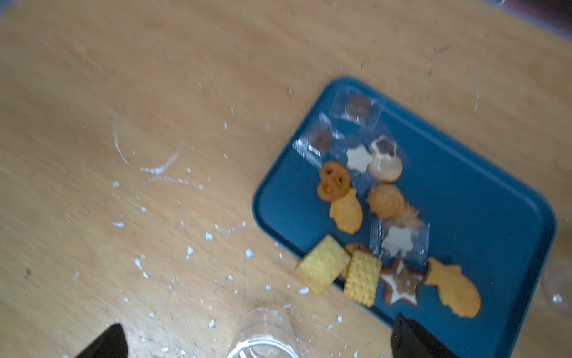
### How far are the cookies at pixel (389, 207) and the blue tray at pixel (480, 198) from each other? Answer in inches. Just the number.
4.8

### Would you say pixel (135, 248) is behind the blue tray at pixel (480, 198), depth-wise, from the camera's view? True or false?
False.

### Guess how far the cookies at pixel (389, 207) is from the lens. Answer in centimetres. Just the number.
33.0

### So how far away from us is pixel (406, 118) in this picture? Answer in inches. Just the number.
14.7

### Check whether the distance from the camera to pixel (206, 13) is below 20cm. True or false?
False.

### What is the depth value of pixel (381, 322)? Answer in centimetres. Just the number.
31.5

